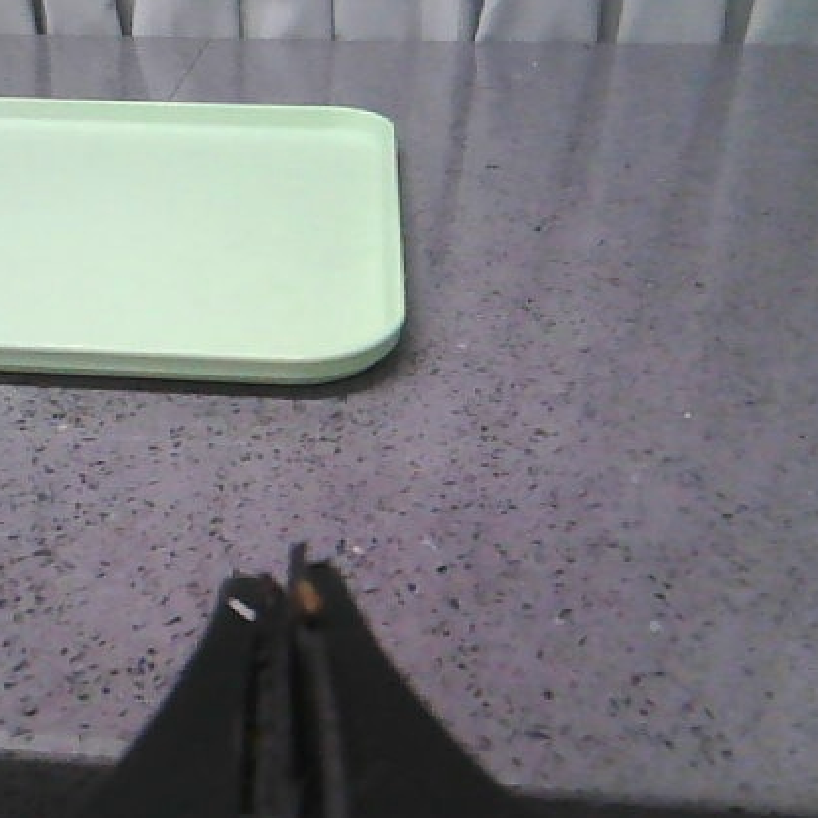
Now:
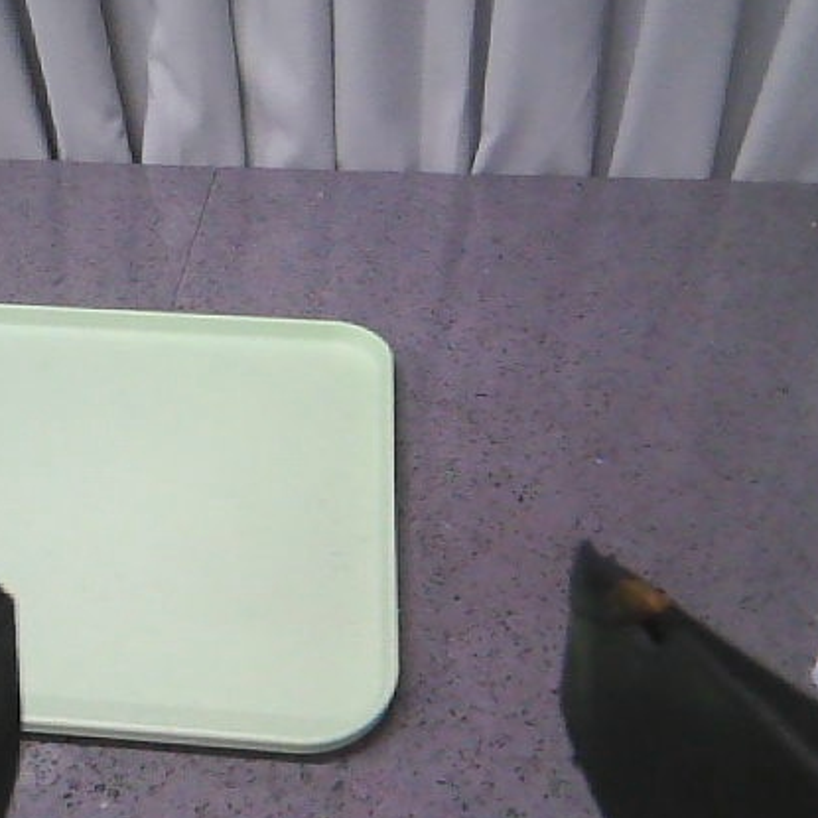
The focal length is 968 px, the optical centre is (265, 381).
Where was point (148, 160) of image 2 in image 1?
[138, 33]
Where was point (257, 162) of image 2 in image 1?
[251, 34]
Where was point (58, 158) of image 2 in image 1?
[45, 32]
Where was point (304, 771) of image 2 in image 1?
[297, 404]
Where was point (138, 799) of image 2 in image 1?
[103, 423]
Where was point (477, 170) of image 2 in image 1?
[481, 38]
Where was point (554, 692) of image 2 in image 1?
[584, 351]
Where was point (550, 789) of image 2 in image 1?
[584, 416]
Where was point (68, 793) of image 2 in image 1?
[20, 420]
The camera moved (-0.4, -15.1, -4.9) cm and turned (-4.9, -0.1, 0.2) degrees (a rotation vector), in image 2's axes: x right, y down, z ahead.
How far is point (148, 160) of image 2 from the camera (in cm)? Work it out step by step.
In image 1: (138, 33)
Lens distortion: small
Without the rotation = (138, 33) rotated by (4.9, 0.1, -0.2) degrees = (134, -63)
Shift in y = -63 - 160 = -223 px
Pixels from centre = -63 - 381 = -444 px
Depth = (focal length · move down - pixels from centre · move ahead) / shift = (968 · (-15.1) - (-444) · (-4.9)) / (-223) = (-14616.8 - 2175.6) / (-223) = -16792.4 / (-223) = 75.3 cm
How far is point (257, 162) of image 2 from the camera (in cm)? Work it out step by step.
In image 1: (251, 34)
Lens distortion: small
Without the rotation = (251, 34) rotated by (4.9, 0.1, -0.2) degrees = (251, -63)
Shift in y = -63 - 162 = -225 px
Pixels from centre = -63 - 381 = -444 px
Depth = (focal length · move down - pixels from centre · move ahead) / shift = (968 · (-15.1) - (-444) · (-4.9)) / (-225) = (-14616.8 - 2175.6) / (-225) = -16792.4 / (-225) = 74.6 cm
